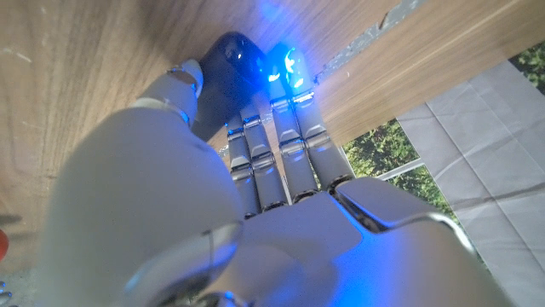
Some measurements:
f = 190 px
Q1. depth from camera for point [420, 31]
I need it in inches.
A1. approximately 5.6 inches

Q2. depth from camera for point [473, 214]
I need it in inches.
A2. approximately 11.8 inches

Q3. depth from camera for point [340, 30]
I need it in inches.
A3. approximately 4.9 inches

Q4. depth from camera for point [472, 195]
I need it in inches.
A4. approximately 11.8 inches

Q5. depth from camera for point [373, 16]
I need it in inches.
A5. approximately 4.8 inches

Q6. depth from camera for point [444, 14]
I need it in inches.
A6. approximately 5.3 inches

